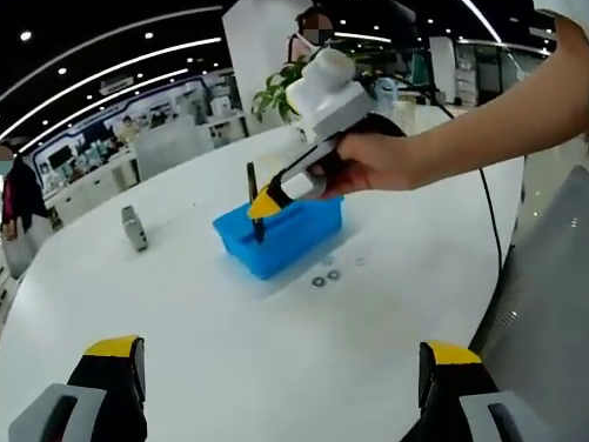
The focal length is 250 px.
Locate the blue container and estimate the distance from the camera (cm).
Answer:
(300, 235), 33.0 cm

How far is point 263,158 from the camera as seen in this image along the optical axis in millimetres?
803

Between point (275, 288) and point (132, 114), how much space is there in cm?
559.3

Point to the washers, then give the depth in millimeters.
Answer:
(333, 274), 302 millimeters

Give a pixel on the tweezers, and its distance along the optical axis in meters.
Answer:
(253,182), 0.291 meters

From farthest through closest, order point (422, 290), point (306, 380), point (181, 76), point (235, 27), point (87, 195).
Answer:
1. point (181, 76)
2. point (235, 27)
3. point (87, 195)
4. point (422, 290)
5. point (306, 380)

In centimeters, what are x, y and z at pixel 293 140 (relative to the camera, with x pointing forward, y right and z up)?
(93.9, -0.3, 31.6)

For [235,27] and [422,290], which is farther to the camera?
[235,27]

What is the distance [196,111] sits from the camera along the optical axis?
2908mm

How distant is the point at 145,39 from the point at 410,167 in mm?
4795

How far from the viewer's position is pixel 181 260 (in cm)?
38.7

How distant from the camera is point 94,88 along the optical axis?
3.30 metres

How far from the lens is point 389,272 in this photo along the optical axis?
284 millimetres

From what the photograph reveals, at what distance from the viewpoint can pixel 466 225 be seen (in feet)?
1.05

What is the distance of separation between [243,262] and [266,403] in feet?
0.64

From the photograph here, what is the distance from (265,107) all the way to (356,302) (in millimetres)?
651

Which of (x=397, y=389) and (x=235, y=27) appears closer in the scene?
(x=397, y=389)

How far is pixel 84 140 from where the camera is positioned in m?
3.52

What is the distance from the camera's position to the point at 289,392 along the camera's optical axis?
183mm

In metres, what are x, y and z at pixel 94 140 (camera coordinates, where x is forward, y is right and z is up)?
(3.683, -4.097, 1.674)
